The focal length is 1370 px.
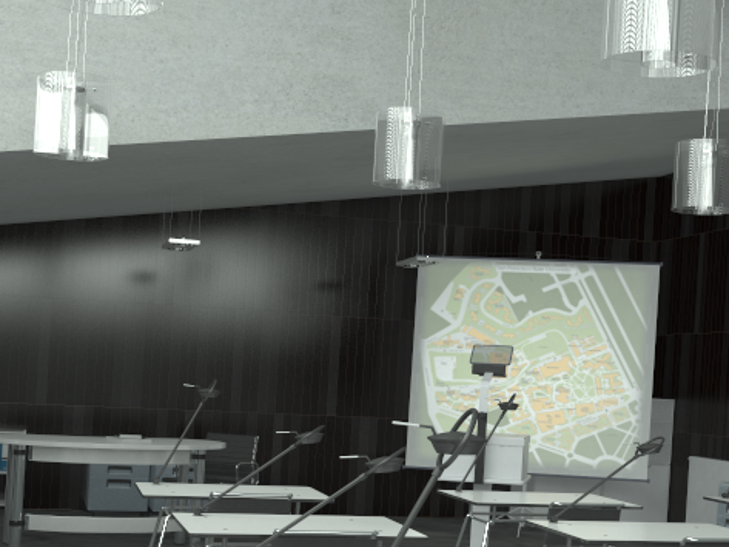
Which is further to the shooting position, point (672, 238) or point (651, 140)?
point (672, 238)

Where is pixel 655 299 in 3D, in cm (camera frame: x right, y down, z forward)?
(239, 21, 1114)

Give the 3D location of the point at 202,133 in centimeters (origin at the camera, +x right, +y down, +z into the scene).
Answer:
(-90, -78, 781)

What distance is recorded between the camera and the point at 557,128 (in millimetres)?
8773

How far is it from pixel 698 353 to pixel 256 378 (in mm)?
3836

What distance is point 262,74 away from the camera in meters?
7.92

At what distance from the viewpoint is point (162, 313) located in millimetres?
11676

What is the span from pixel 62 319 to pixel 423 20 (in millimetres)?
4747

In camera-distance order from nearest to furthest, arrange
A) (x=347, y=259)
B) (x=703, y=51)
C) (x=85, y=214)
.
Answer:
1. (x=703, y=51)
2. (x=85, y=214)
3. (x=347, y=259)

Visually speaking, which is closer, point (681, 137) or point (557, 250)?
point (681, 137)

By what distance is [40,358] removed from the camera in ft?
37.5

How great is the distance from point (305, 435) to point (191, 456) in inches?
150

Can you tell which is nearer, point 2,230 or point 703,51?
point 703,51

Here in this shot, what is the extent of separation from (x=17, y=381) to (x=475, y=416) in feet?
30.4

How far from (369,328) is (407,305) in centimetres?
41

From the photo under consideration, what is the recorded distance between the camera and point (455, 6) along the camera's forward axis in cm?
823

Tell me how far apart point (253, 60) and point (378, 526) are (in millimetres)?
3428

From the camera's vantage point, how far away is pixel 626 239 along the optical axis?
41.7ft

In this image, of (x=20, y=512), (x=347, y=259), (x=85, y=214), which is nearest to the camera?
(x=20, y=512)

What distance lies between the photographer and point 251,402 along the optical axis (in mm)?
11798

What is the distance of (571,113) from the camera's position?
8336mm

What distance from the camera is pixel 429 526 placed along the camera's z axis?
11414 mm

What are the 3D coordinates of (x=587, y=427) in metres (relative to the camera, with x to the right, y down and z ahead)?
(1.84, 1.27, 11.12)
